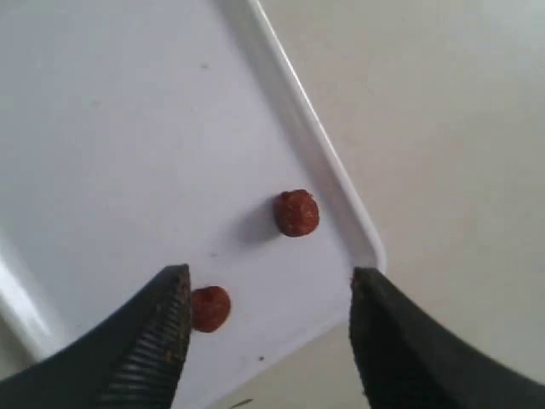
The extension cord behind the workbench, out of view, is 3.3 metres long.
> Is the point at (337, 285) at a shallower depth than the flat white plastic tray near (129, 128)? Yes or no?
No.
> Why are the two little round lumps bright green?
They're reddish-brown, not green.
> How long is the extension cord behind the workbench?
The extension cord is 3.3 metres long.
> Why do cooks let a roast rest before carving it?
Resting helps the meat hold on to its juices when it's cut.
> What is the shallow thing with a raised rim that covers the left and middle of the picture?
A white tray
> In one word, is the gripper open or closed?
Open
